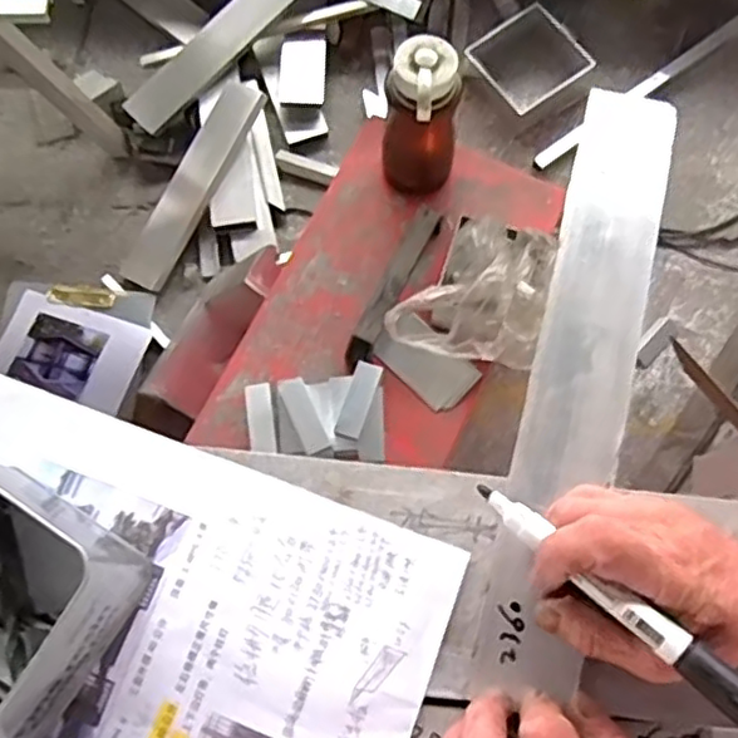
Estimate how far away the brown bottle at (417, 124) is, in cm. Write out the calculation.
Endpoints: (430, 34), (411, 195)
Actual size ≈ 16.2 cm
Size in the image = sqrt((430 - 411)^2 + (195 - 34)^2) = 162 px
Focal length ≈ 770 px
Distance from the camera = focal length * actual size / size in the image = 770 * 16.2 / 162 = 77.0 cm
